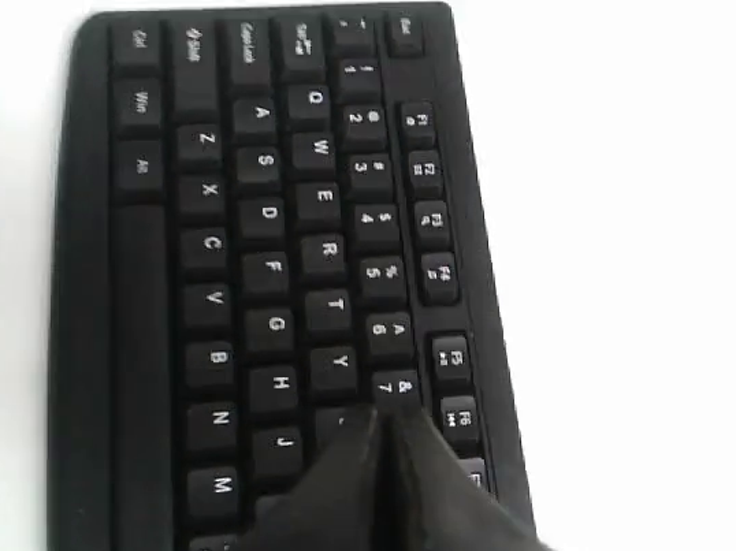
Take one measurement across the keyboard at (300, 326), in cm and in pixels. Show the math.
Actual size ≈ 14.5 cm
Edge pixels: (51, 334), (500, 320)
Size in pixels = √((500 - 51)² + (334 - 320)²) = 449 px
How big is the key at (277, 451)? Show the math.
Actual size ≈ 1.6 cm
Edge pixels: (276, 428), (279, 482)
Size in pixels = √((279 - 276)² + (482 - 428)²) = 54 px
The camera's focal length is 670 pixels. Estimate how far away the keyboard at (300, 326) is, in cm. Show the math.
Depth = focal length · actual size / size in pixels = 670 · 14.5 / 449 = 21.6 cm
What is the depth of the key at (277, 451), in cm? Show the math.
Depth = focal length · actual size / size in pixels = 670 · 1.6 / 54 = 19.9 cm
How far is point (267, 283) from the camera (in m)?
0.218
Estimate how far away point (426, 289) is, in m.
0.222
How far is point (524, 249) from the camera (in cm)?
25.4
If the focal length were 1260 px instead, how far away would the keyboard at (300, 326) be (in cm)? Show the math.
Depth = focal length · actual size / size in pixels = 1260 · 14.5 / 449 = 40.7 cm
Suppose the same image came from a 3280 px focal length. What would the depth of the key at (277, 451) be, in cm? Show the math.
Depth = focal length · actual size / size in pixels = 3280 · 1.6 / 54 = 97.2 cm
